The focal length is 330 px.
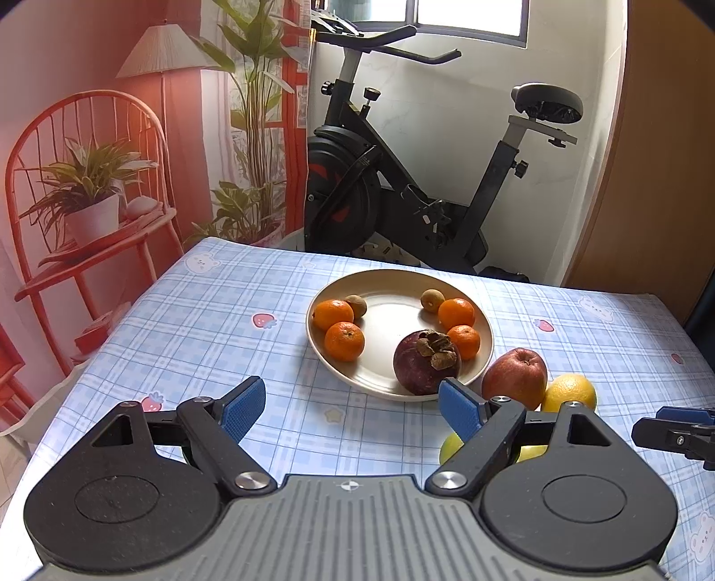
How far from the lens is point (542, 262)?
1160 mm

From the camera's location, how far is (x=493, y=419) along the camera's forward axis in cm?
8.7

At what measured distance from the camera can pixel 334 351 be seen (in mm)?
303

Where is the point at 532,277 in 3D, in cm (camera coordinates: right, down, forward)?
(74.3, -9.4, 121.4)

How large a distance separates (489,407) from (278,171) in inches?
40.04

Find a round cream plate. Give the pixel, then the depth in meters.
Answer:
(485, 353), 0.312 meters

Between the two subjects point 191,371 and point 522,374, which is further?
point 191,371

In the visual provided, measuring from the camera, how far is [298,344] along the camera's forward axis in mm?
340

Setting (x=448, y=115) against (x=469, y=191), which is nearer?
(x=448, y=115)

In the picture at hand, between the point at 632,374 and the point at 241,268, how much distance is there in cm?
55.2

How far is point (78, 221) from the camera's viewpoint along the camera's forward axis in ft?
1.698

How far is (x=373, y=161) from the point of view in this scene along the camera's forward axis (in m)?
1.030

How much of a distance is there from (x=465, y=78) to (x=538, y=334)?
105.7cm

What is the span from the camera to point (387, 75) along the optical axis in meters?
1.110

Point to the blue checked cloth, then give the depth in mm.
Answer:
[215, 322], 358 mm

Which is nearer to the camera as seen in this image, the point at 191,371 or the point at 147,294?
the point at 191,371

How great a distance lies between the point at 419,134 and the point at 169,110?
94.0 centimetres

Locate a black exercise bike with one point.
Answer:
[402,192]

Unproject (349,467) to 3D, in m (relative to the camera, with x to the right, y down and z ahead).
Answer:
(-0.001, 0.129, 0.236)

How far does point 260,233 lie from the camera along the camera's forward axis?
3.351 ft
